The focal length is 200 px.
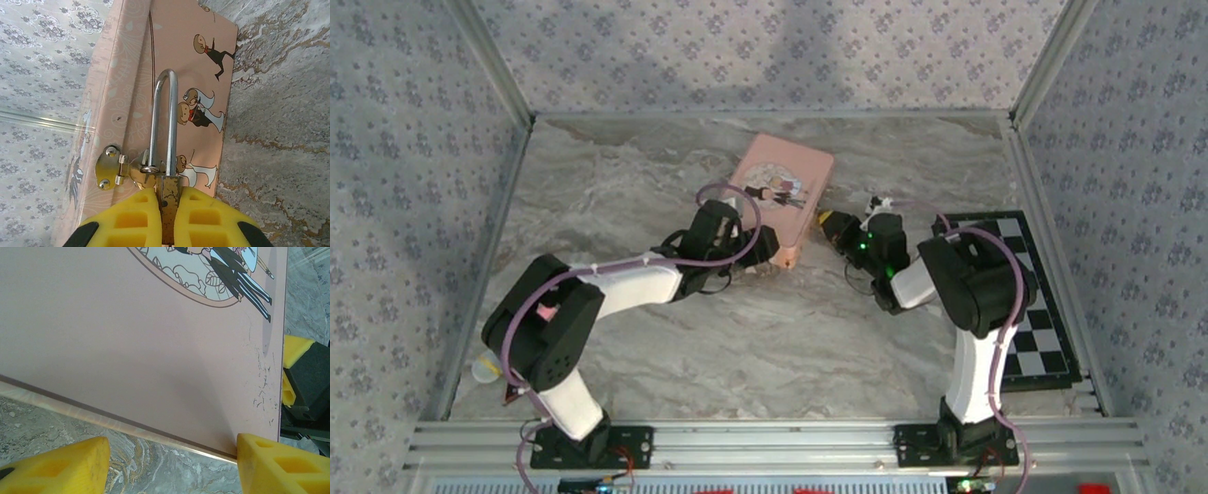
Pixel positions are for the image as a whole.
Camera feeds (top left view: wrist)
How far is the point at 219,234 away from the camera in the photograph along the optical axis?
5.8cm

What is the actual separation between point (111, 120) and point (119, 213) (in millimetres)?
42

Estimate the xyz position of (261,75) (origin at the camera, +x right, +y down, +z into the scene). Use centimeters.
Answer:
(6.0, -3.0, 12.4)

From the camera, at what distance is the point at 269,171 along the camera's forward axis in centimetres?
10.7

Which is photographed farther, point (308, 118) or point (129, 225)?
point (308, 118)

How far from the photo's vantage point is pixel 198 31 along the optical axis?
5.11 inches

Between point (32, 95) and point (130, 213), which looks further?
point (32, 95)

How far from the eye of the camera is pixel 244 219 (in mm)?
64

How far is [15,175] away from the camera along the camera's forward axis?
64.9 cm

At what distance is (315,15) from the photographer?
102 mm

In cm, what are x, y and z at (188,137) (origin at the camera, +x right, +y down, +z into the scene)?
(1.4, 0.8, 12.5)

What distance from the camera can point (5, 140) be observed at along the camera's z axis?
2.211ft

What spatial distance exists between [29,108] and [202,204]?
0.797 metres

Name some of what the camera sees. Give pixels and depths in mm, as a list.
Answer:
- small brass-gold padlock (172, 118): 88 mm
- grey marbled desk (278, 103): 110 mm
- cartoon couple (196, 114): 129 mm
- small brass hasp (110, 168): 93 mm

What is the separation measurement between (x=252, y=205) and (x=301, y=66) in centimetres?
7.9

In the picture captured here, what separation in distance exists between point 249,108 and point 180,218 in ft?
0.287

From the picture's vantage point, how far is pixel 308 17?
10.5 cm

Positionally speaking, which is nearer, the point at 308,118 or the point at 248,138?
the point at 308,118
